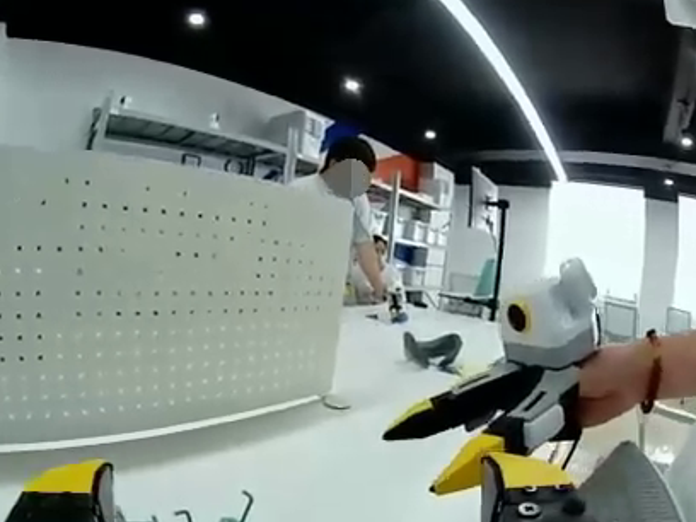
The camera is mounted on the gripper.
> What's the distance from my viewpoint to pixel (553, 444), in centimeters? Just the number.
51.6
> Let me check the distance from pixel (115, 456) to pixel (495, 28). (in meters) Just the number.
3.416
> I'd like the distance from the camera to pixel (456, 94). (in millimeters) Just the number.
3807
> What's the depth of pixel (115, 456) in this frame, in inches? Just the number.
13.1
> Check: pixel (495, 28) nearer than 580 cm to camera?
Yes.
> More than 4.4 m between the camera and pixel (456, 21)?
No.
